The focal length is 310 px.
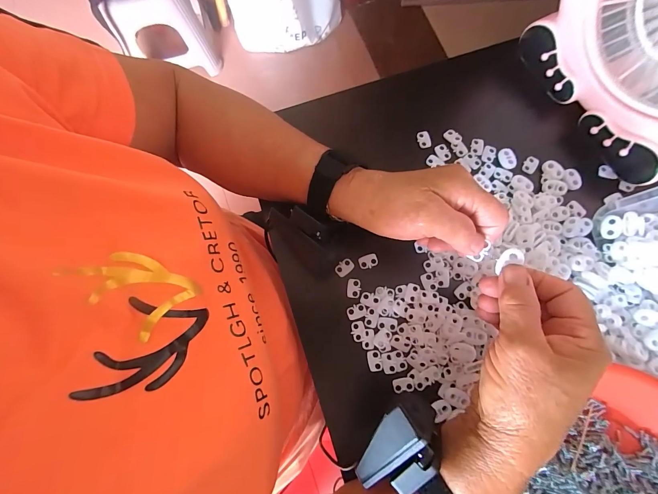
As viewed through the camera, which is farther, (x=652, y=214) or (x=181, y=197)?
(x=652, y=214)

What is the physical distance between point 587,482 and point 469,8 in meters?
1.623

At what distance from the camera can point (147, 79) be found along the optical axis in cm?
26.6

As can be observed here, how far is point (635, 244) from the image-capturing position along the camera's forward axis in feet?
0.937

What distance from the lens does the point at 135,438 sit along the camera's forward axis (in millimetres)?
150

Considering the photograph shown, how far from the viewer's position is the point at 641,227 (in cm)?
28.9

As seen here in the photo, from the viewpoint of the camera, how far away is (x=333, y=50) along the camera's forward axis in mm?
1252

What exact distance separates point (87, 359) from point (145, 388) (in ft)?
0.103

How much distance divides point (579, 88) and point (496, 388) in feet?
1.035

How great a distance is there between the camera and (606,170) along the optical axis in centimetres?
32.4

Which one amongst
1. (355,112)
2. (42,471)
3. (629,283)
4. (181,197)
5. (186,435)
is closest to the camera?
(42,471)

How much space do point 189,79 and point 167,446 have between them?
283 mm

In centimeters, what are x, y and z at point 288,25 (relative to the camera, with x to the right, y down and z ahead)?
(-14.8, -81.8, 115.2)

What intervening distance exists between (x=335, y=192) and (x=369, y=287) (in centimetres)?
10.9

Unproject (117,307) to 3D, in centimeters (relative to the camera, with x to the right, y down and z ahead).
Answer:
(-11.5, 3.3, 17.0)

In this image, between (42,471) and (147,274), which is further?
(147,274)

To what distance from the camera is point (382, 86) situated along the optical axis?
36.2 centimetres

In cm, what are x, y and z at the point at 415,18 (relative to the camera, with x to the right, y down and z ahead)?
(37.7, -99.4, 136.0)

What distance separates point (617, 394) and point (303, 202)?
0.315 meters

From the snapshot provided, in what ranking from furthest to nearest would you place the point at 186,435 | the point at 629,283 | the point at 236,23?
the point at 236,23 → the point at 629,283 → the point at 186,435

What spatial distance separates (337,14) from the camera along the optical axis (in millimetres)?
1242

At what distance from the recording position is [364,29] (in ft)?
4.754
